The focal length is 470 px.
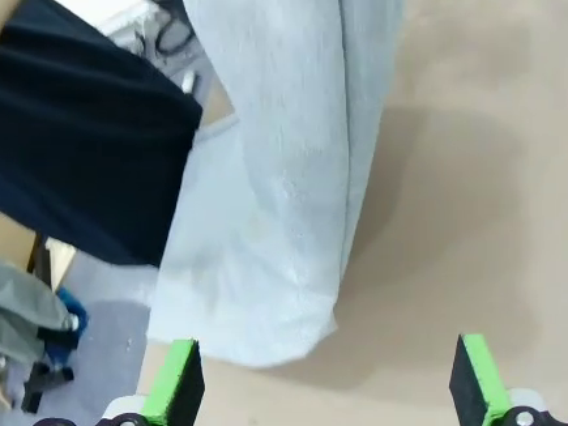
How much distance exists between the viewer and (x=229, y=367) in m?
0.52

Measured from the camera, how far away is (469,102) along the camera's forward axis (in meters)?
0.48

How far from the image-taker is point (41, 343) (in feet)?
6.57

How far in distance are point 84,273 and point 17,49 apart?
1.80 meters

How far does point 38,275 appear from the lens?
2238mm

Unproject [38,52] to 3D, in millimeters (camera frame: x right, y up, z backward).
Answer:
(-309, 201, -515)

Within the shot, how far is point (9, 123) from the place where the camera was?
1.614 ft

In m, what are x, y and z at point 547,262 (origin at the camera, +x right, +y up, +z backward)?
(0.246, -0.048, -0.391)

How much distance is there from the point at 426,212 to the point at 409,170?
0.172ft

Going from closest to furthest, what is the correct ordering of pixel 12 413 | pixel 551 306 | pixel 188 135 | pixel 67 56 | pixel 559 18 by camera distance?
pixel 551 306 → pixel 559 18 → pixel 67 56 → pixel 188 135 → pixel 12 413

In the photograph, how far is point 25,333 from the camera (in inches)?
76.39

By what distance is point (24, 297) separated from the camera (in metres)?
1.81

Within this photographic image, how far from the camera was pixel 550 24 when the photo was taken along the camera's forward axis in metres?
0.46

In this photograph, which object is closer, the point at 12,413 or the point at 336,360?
the point at 336,360

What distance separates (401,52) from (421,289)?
0.29 meters

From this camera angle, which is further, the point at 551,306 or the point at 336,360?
the point at 336,360

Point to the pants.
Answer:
(281, 114)

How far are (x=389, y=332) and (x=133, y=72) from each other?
1.614ft
